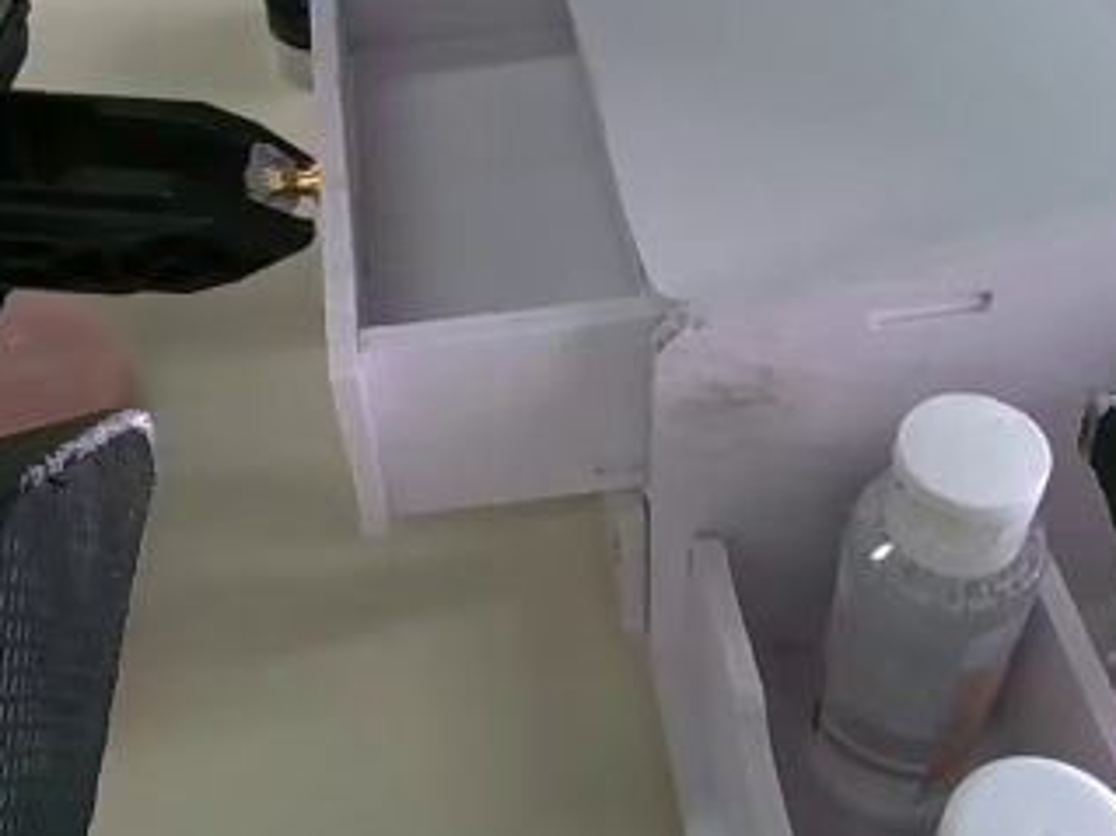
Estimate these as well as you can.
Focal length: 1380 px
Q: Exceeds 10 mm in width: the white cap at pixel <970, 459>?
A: yep
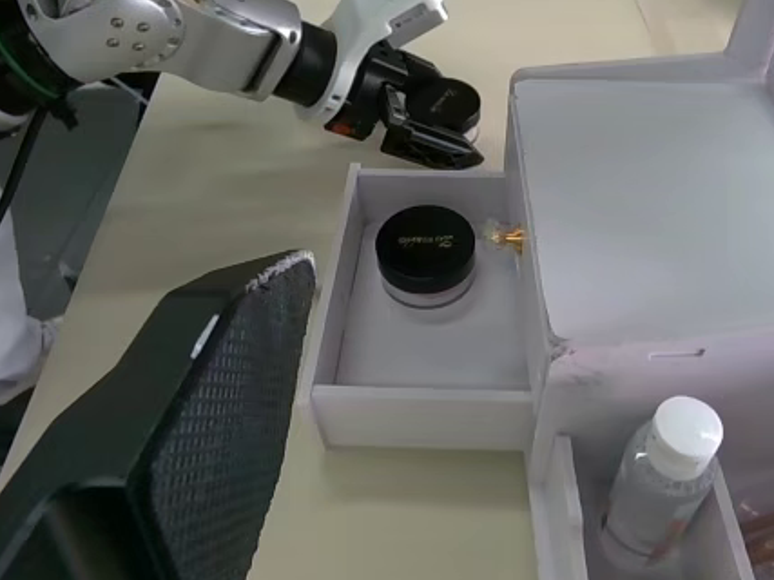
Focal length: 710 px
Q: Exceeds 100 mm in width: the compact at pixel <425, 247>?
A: nope
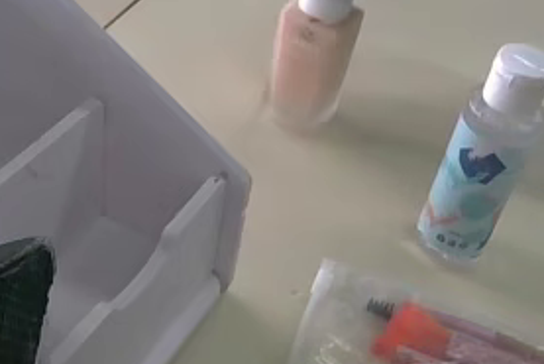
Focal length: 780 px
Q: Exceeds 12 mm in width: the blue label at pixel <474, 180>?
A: yep
